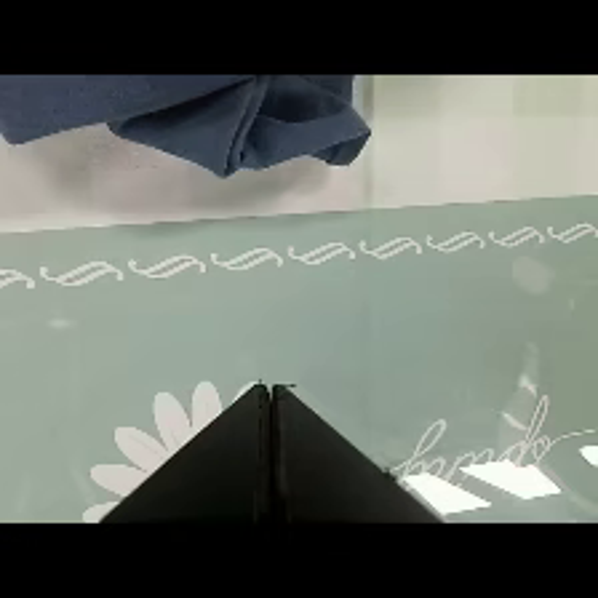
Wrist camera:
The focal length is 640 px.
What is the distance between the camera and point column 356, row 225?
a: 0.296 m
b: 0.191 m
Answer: a
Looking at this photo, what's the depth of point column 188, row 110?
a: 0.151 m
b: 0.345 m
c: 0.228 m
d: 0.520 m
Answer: c
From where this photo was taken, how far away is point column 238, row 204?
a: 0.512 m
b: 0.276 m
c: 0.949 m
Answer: b
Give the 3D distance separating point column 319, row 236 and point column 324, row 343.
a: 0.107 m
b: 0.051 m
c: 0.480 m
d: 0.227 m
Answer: b
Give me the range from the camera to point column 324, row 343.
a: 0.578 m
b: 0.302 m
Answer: b
